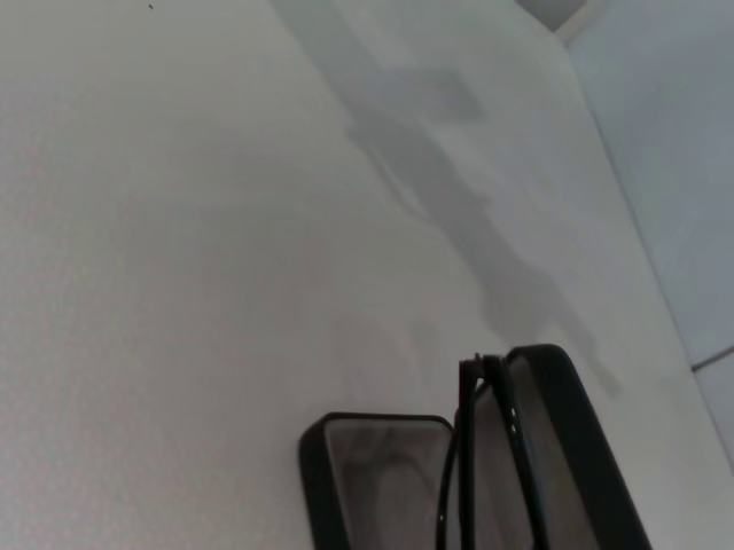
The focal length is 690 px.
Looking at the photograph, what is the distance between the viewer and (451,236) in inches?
14.89

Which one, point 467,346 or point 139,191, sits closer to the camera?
point 139,191

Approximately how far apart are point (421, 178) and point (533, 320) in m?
0.102

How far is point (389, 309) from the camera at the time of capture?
31.1cm

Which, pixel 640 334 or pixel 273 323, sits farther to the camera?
pixel 640 334

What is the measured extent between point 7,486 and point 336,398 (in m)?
0.117

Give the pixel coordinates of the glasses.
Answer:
(489,460)

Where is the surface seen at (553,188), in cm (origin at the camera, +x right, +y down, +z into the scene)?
(12.8, -6.4, 50.0)

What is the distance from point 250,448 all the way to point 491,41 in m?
0.454

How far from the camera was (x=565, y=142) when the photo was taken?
55.8 cm

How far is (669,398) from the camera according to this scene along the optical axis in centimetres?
43.2

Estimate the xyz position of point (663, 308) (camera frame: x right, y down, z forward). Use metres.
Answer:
(0.204, 0.023, 0.496)

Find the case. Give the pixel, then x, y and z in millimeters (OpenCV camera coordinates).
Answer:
[344, 481], at (-10, 68, 232)

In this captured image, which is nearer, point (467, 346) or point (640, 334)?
point (467, 346)

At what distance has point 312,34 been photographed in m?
0.398

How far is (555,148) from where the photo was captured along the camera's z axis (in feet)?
1.775

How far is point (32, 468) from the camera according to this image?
0.603ft

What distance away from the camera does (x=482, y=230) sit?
0.404 m

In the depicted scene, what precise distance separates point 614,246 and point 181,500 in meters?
0.385
